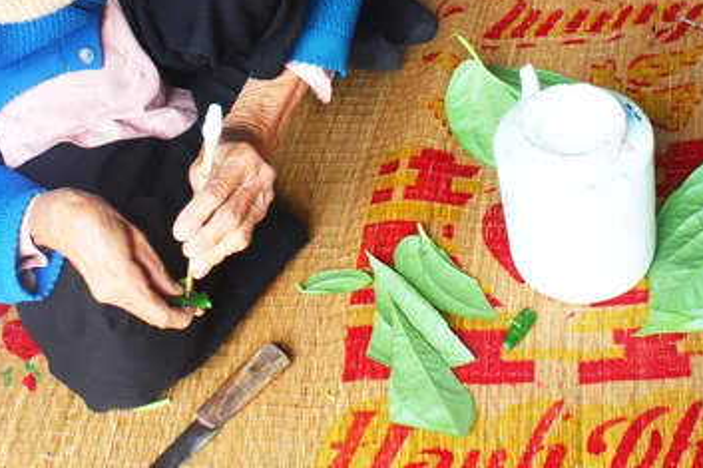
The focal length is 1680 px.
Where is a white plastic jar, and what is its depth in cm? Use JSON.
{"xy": [578, 190], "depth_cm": 133.8}
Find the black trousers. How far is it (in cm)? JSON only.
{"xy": [210, 50], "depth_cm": 149.3}
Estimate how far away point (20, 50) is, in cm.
148.4
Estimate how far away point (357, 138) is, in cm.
172.2
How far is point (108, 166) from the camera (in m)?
1.571
